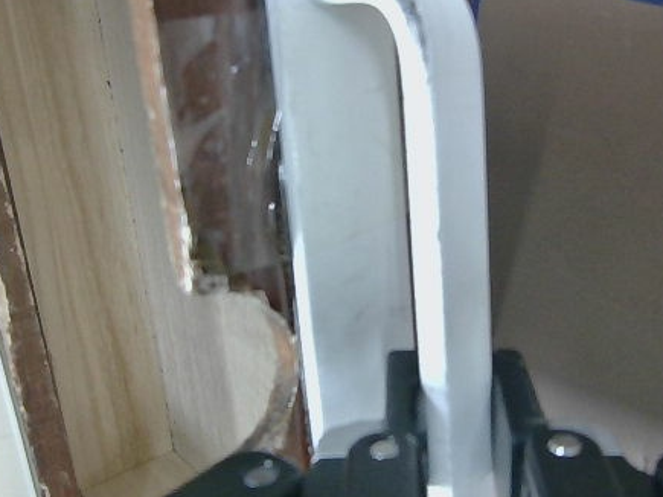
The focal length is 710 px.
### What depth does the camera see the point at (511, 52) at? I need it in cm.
29.6 cm

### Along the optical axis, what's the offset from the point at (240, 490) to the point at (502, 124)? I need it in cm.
20.9 cm

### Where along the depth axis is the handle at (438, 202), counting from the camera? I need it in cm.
12.2 cm

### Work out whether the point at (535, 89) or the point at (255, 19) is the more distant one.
the point at (535, 89)

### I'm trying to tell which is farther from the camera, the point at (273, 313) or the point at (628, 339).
the point at (628, 339)

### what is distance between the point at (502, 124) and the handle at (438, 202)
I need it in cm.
20.5 cm

